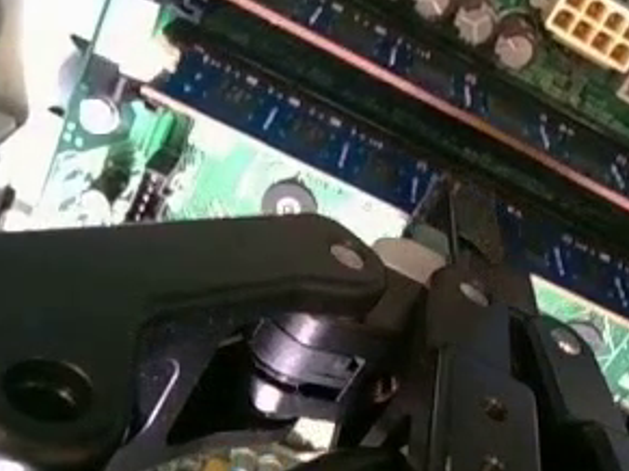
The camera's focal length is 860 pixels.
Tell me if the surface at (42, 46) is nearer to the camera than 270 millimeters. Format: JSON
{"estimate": true}

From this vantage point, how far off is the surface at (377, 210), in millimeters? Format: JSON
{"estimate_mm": 187}

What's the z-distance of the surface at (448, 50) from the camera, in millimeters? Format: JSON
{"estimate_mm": 161}

